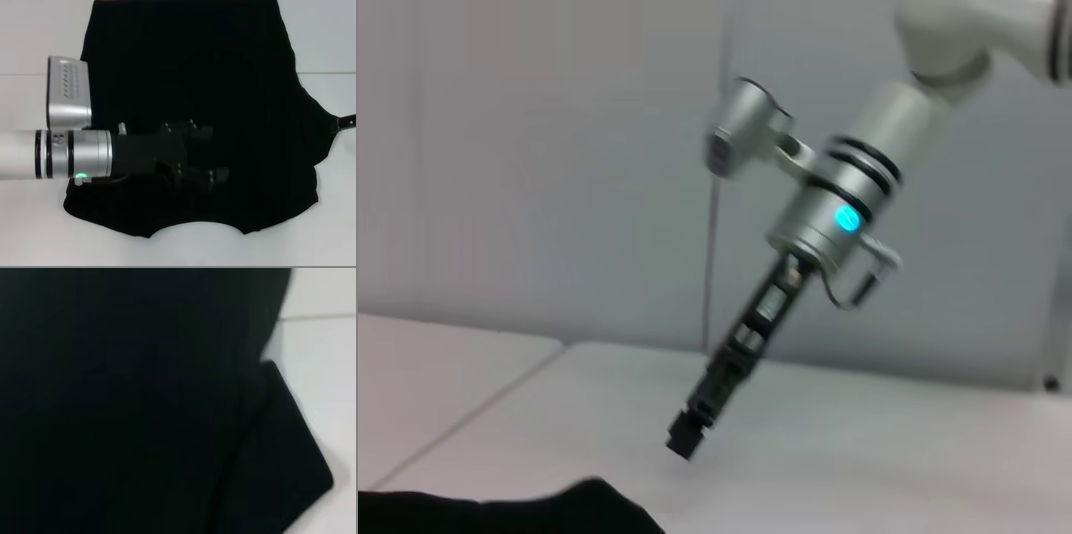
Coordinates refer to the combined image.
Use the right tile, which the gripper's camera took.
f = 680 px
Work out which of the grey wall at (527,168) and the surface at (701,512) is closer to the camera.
surface at (701,512)

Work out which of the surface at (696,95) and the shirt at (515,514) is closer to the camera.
shirt at (515,514)

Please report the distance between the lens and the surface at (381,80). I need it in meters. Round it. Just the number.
0.85

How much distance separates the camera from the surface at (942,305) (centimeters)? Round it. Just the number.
77

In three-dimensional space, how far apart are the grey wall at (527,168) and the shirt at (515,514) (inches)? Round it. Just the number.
19

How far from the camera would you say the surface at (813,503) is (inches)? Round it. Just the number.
20

